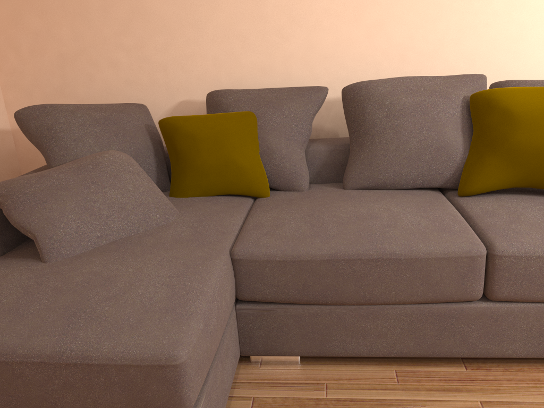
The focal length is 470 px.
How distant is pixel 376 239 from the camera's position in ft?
6.13

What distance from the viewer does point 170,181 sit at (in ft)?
9.44

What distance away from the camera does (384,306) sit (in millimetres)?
1891

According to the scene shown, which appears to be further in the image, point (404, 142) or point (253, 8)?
point (253, 8)

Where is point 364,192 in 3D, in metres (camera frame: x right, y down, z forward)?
(0.48, -0.06, 2.46)

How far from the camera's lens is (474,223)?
2.00 m

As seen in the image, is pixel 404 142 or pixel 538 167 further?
pixel 404 142

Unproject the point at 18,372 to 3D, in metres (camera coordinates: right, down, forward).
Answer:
(-0.73, 0.49, 1.36)

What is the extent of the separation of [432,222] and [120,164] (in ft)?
4.65

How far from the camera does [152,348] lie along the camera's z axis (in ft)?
4.33

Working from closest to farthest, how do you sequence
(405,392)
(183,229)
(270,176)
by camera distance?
(405,392), (183,229), (270,176)

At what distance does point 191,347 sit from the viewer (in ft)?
4.46

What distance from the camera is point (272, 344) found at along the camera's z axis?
2.00 metres

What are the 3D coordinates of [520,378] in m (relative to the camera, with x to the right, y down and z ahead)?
(0.99, 0.69, 1.86)

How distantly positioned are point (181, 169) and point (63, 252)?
879 mm

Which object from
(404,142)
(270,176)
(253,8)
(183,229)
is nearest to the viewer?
(183,229)

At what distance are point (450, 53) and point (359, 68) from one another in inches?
21.8

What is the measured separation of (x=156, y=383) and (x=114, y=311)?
0.92 ft

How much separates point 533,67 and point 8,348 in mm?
3070

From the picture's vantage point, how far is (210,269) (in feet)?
5.70

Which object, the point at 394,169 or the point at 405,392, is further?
the point at 394,169

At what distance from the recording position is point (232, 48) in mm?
3033

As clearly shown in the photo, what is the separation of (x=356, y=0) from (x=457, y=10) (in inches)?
23.7
